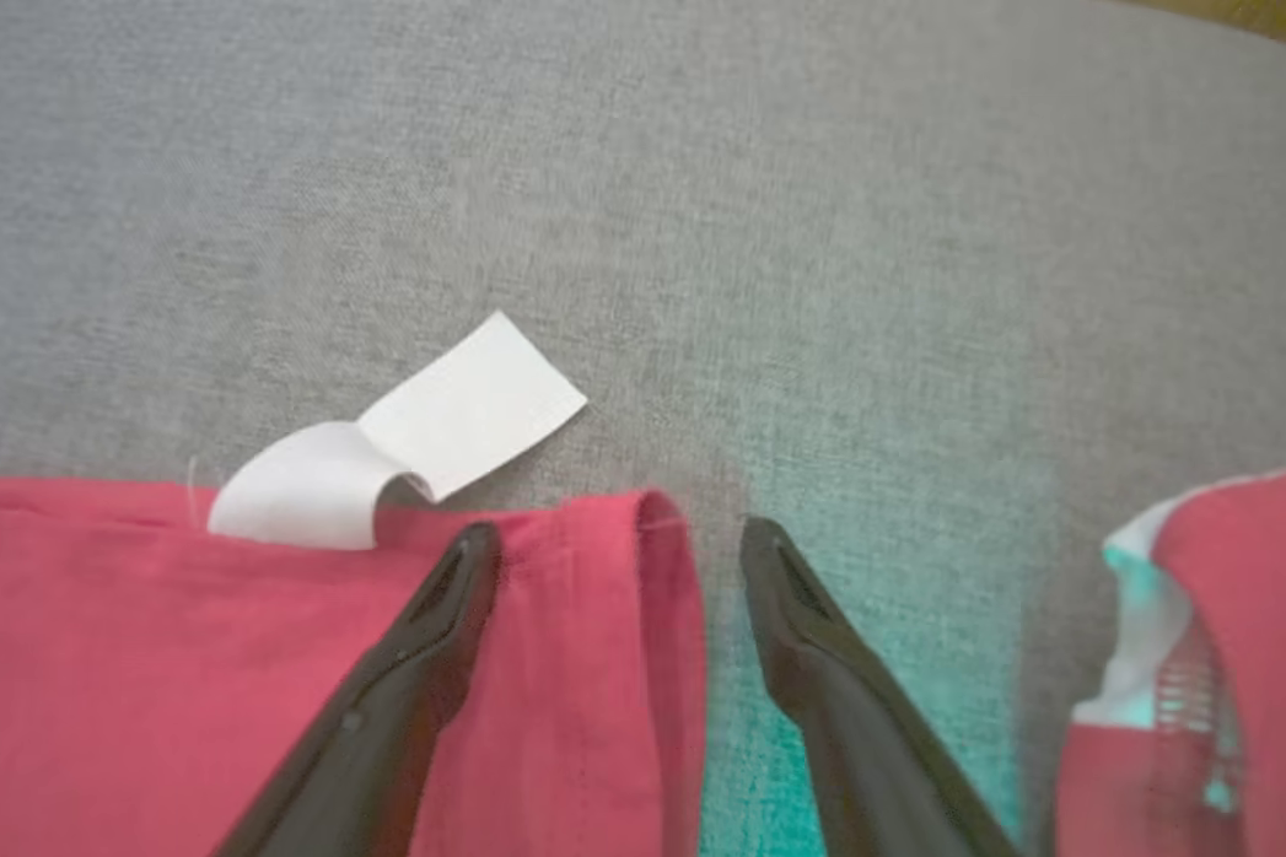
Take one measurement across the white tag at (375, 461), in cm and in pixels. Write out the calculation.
Real span ≈ 5.7 cm
Opposite edges: (252, 539), (543, 356)
Span in pixels = √((543 − 252)² + (539 − 356)²) = 344 px
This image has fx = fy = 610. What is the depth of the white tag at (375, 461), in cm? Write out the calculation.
Distance = focal length × real span / span in pixels = 610 × 5.7 / 344 = 10.1 cm
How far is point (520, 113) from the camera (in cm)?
13.5
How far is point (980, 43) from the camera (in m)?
0.157
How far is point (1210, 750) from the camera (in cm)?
6.8
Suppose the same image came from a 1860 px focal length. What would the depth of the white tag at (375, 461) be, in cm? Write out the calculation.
Distance = focal length × real span / span in pixels = 1860 × 5.7 / 344 = 30.8 cm
